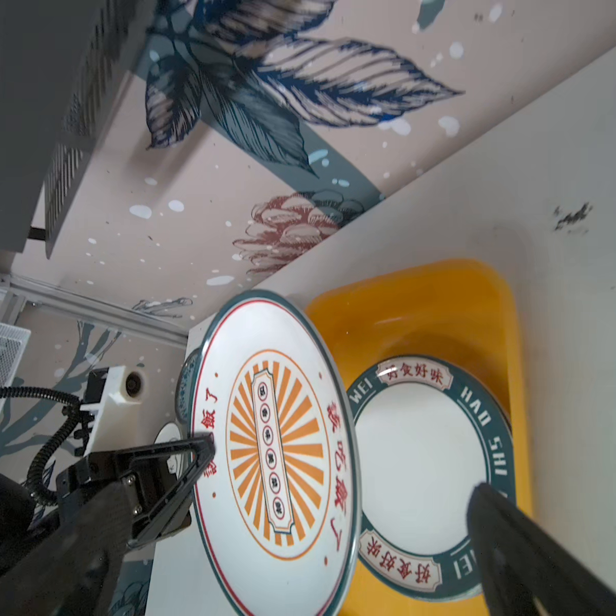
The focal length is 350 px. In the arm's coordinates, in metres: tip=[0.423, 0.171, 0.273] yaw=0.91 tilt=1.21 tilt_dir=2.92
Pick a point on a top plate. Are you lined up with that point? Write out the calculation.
Top plate: pixel (278, 484)
Spot straight below the gripper: (580, 520)
Offset right in the image: about -0.099 m
Offset up in the image: about 0.015 m
Image right, in the arm's axes = (cos(yaw), sin(yaw)) = (cos(0.91), sin(0.91)) = (0.614, 0.790)
Image up, in the arm's axes = (-sin(yaw), cos(yaw)) = (-0.790, 0.614)
Move = offset right * image right + offset up * image up = -0.099 * (0.614, 0.790) + 0.015 * (-0.790, 0.614) = (-0.073, -0.069) m
Goal = tip + move = (0.423, 0.171) + (-0.073, -0.069) = (0.350, 0.102) m
Length of the move = sqrt((-0.073)^2 + (-0.069)^2) = 0.100 m
Lined up (within 0.02 m)? 0.100 >= 0.02, so no
